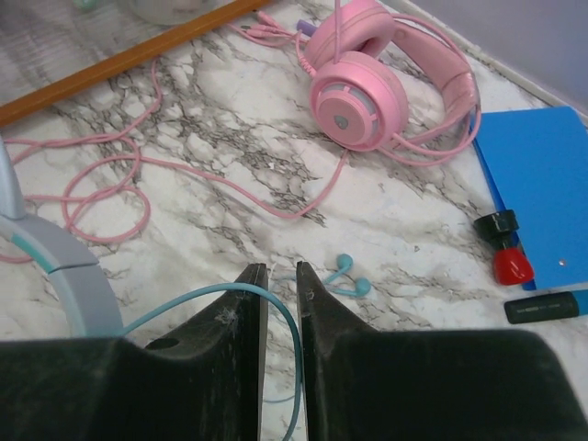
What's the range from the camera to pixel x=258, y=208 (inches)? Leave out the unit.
15.5
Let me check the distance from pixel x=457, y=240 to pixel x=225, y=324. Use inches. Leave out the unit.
14.9
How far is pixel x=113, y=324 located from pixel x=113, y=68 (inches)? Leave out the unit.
13.8
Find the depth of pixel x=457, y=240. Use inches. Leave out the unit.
15.9
